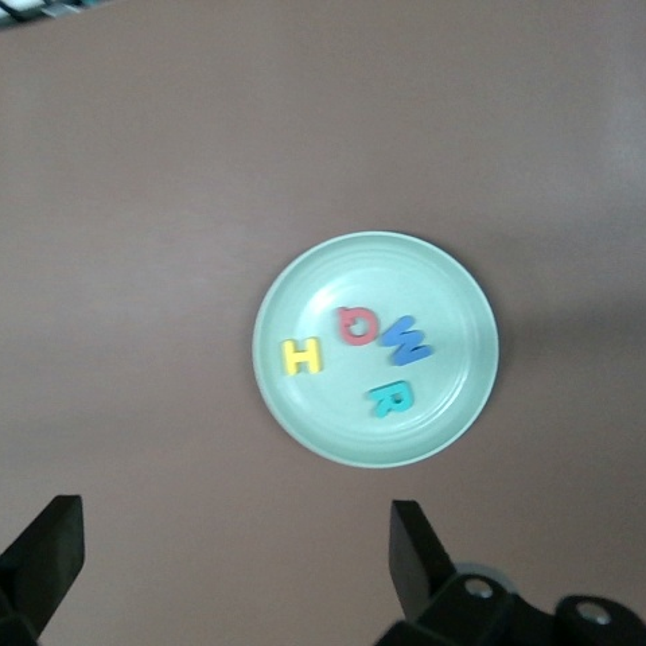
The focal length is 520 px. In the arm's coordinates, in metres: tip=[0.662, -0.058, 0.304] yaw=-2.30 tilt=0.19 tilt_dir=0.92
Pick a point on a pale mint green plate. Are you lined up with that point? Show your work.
Pale mint green plate: pixel (339, 411)
Going straight down, the gripper lands at: (324, 363)
Error right in the picture ≈ 0.013 m
Error up in the picture ≈ -0.043 m
Picture right, in the arm's axes = (cos(yaw), sin(yaw)) = (cos(-2.30), sin(-2.30)) = (-0.666, -0.746)
Picture up, in the arm's axes = (-sin(yaw), cos(yaw)) = (0.746, -0.666)
Move = error right * picture right + error up * picture up = 0.013 * (-0.666, -0.746) + (-0.043) * (0.746, -0.666) = (-0.041, 0.019) m
Target = tip + move = (0.662, -0.058) + (-0.041, 0.019) = (0.621, -0.039) m
Distance to move = sqrt((-0.041)^2 + 0.019^2) = 0.045 m
Lined up (within 0.02 m)? 0.045 >= 0.02, so no
